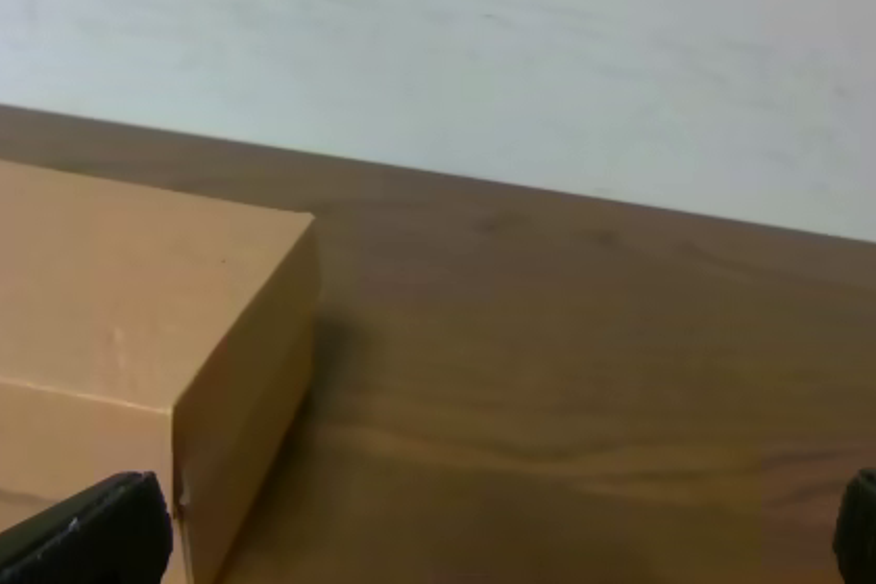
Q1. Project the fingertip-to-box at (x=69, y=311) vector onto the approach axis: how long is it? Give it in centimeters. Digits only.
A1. 12

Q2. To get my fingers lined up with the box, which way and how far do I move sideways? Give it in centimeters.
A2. left by 14

